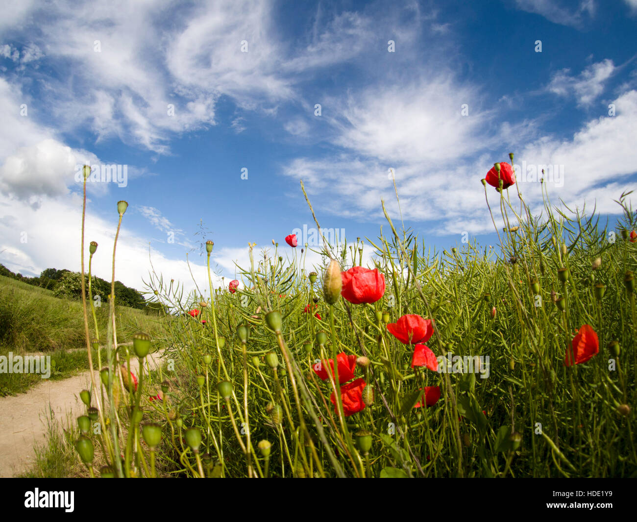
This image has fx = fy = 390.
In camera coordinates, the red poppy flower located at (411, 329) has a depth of 462 millimeters.
